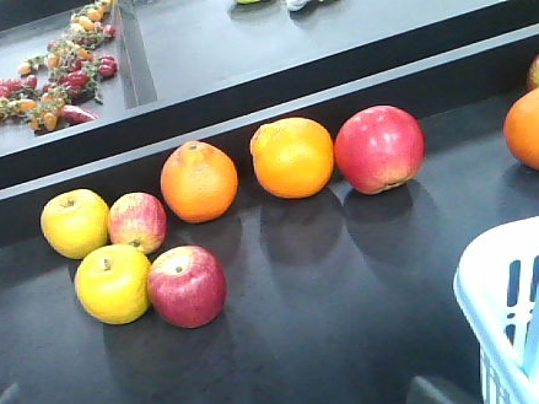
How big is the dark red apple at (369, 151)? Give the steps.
Real span ≈ 9.2 cm
Opposite edges: (338, 164), (421, 131)
Span in the image = √((421 − 338)² + (164 − 131)²) = 89 px
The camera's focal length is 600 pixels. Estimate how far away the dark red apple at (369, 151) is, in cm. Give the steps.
Distance from the camera = focal length × real span ÷ span in the image = 600 × 9.2 ÷ 89 = 62.0 cm
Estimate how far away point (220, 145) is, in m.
0.75
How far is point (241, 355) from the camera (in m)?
0.57
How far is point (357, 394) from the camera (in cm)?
51.4
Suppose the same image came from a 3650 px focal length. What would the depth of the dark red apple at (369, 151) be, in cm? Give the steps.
Distance from the camera = focal length × real span ÷ span in the image = 3650 × 9.2 ÷ 89 = 377.3 cm
